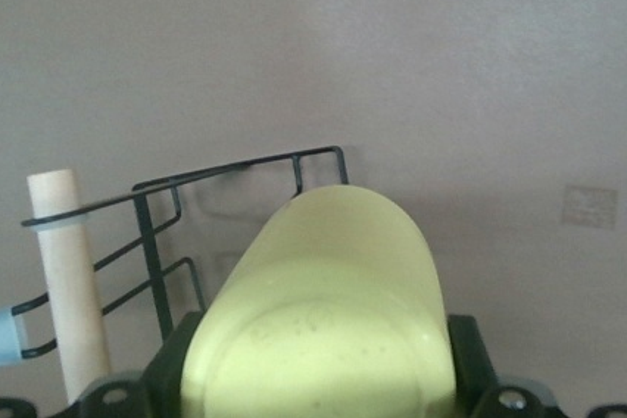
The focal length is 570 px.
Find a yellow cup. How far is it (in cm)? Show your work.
Location: (317, 343)
Endpoints: (195, 334), (448, 334)
Apparent size = 448 − 195 = 253 px
True size ≈ 5.4 cm
Depth = focal length × true size ÷ apparent size = 570 × 5.4 ÷ 253 = 12.2 cm
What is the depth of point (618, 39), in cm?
31.8
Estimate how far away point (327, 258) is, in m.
0.124
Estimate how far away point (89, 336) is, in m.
0.174
